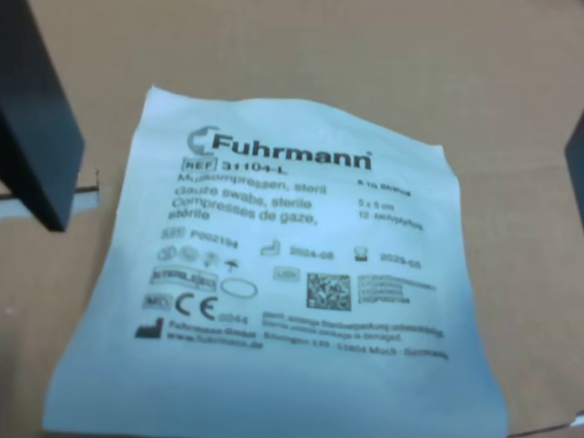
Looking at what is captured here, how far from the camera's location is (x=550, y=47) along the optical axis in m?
0.259

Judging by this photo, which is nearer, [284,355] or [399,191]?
[284,355]

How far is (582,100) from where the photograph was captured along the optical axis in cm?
23.8

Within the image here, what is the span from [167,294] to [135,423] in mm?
23

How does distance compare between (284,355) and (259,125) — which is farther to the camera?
(259,125)

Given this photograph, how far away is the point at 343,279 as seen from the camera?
5.37 inches

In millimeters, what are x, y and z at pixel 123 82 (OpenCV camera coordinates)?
(-50, -41, 212)

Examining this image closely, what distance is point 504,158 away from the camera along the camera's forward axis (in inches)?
8.35

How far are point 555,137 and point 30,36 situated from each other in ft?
0.560

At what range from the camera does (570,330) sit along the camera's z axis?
171 mm

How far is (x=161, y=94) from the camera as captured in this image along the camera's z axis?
17.3 centimetres

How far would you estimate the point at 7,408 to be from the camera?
0.139 meters

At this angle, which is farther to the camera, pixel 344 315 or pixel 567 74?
pixel 567 74

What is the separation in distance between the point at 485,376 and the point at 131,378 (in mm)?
63

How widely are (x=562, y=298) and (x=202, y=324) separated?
0.322 ft

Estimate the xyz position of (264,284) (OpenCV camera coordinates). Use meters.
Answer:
(-0.005, 0.012, 0.134)

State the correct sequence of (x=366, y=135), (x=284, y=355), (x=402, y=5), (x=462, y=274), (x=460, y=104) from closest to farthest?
(x=284, y=355)
(x=462, y=274)
(x=366, y=135)
(x=460, y=104)
(x=402, y=5)

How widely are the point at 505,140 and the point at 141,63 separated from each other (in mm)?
114

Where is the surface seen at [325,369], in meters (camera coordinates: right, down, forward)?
(0.006, 0.026, 0.123)

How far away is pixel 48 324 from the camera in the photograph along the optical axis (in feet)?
0.502

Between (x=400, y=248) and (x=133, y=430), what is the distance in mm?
62

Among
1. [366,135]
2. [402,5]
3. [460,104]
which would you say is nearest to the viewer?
[366,135]

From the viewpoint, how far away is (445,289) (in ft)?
0.459
